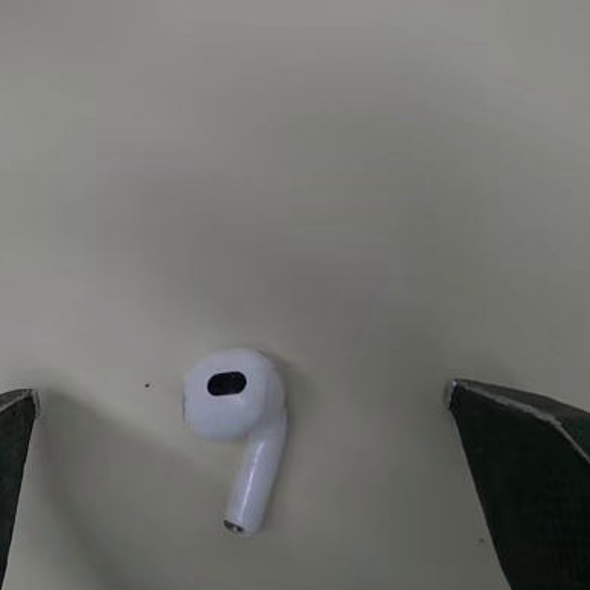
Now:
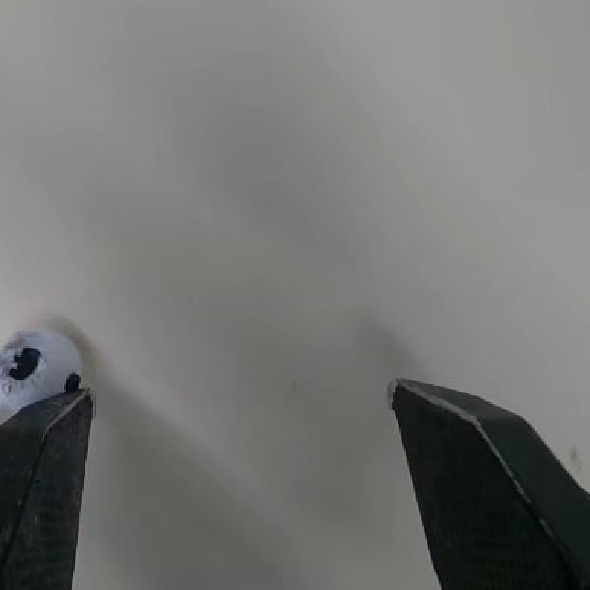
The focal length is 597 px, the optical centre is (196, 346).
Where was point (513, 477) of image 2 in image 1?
on the gripper
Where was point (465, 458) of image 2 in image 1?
on the gripper
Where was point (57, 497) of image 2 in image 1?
on the gripper
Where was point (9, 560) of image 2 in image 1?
on the gripper
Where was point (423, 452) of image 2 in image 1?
on the gripper
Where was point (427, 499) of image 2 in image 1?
on the gripper
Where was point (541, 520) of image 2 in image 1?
on the gripper
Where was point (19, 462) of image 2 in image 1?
on the gripper
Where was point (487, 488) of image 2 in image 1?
on the gripper
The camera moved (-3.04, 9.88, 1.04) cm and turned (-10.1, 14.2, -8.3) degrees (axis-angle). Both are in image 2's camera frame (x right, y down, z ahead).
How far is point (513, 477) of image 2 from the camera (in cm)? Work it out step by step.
Match in image 1: it moves with the camera, so can't triangulate
Depth ≈ 6.6 cm
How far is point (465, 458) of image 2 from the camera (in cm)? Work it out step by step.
Match in image 1: it moves with the camera, so can't triangulate
Depth ≈ 7.6 cm
